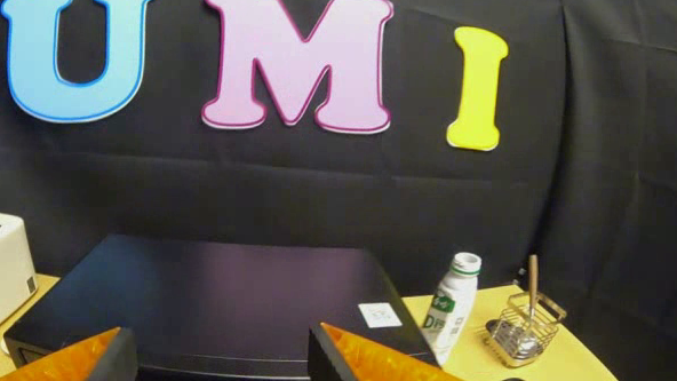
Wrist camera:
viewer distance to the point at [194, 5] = 567 mm.
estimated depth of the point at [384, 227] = 802 mm.
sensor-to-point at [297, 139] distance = 692 mm.
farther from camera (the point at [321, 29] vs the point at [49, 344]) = The point at [321, 29].
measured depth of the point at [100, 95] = 549 mm.
